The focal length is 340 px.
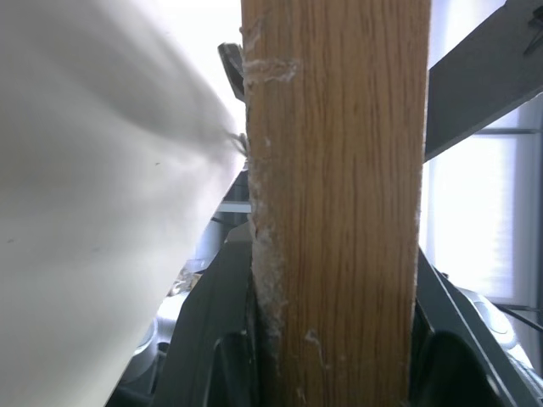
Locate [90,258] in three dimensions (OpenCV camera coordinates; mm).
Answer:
(-70, 20, 127)

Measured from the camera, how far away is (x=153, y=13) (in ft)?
0.51

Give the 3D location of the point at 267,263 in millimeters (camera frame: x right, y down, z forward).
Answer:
(-1, 10, 60)

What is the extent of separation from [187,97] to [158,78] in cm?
3.1

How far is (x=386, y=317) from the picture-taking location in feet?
0.20

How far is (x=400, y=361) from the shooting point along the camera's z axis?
61 mm

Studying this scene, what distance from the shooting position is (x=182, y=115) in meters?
0.19

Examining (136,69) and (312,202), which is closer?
(312,202)

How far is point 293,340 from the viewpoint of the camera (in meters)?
0.06

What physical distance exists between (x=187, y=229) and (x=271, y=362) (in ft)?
0.49

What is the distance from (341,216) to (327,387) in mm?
32

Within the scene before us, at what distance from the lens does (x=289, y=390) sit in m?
0.06

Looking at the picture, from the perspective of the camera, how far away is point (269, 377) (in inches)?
2.46

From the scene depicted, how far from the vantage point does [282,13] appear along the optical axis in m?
0.06

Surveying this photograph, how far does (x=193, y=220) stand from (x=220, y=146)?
6.6cm

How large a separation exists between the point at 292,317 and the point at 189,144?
0.16m

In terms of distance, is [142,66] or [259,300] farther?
[142,66]

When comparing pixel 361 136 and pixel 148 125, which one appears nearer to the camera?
pixel 361 136

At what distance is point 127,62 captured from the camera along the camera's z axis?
0.14 m

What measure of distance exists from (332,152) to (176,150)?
0.14m

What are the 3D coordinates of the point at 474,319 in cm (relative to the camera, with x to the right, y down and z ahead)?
(3.7, 2.1, 6.1)
